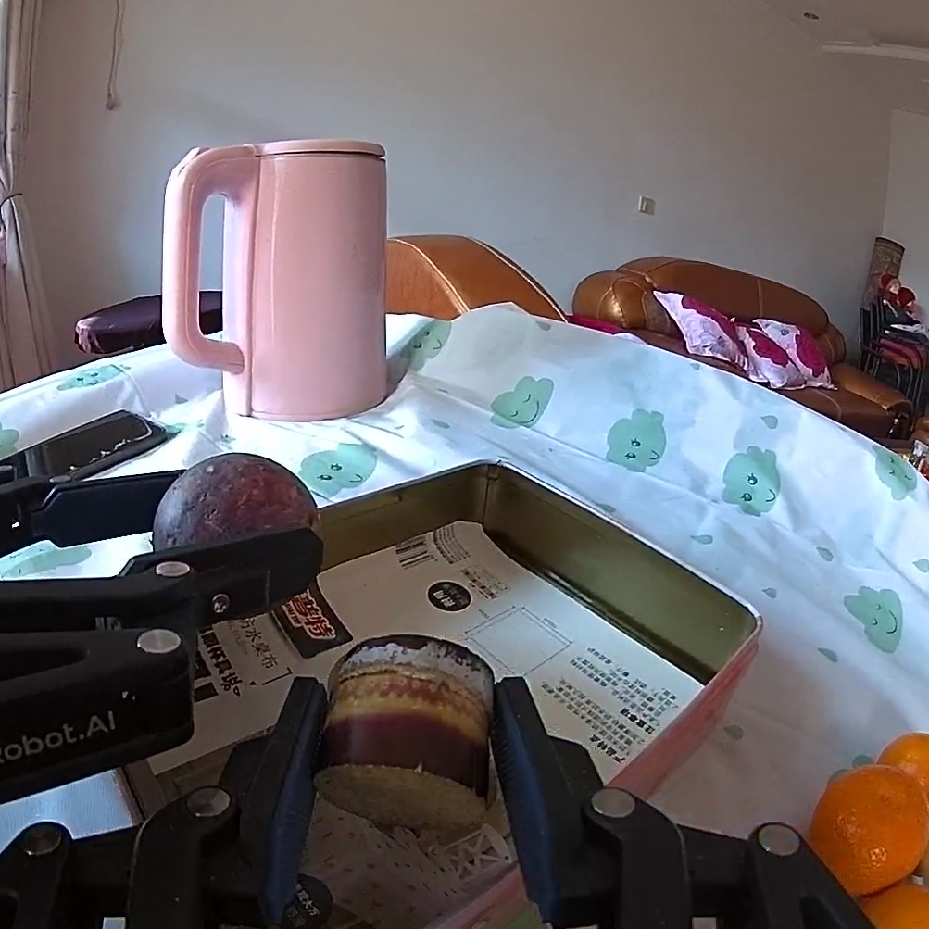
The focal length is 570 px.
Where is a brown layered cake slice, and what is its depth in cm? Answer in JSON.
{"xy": [405, 747], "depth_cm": 9.4}
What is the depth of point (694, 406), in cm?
39.0
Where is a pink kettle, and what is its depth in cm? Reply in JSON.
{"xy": [302, 350], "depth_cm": 40.1}
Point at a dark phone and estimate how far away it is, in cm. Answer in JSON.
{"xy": [111, 438], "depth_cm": 36.6}
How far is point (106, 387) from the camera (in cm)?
41.4
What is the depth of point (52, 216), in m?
1.67
